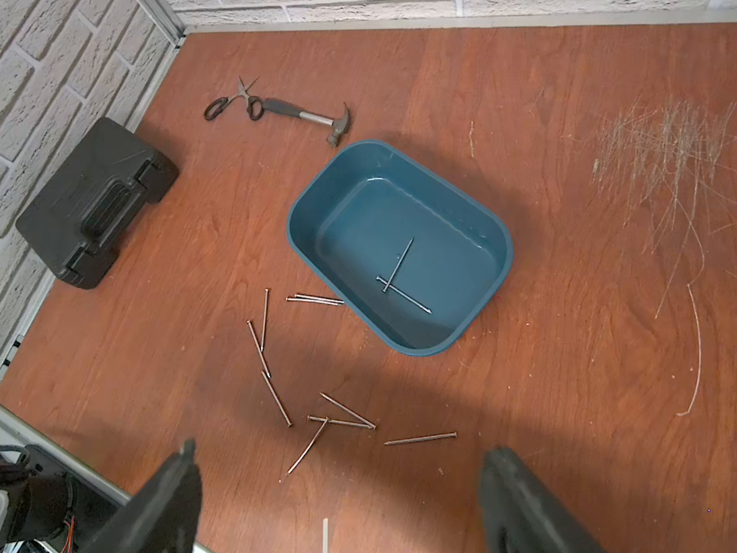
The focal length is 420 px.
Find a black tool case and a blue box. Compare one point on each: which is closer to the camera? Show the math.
Black tool case: at (115, 175), depth ≈ 67.7 cm
Blue box: at (377, 201), depth ≈ 54.8 cm
Depths: 54.8 < 67.7
Closer: blue box
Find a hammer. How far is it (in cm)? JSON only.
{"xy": [273, 105], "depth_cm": 67.5}
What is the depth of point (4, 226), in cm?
71.7
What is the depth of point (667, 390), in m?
0.378
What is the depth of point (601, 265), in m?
0.435
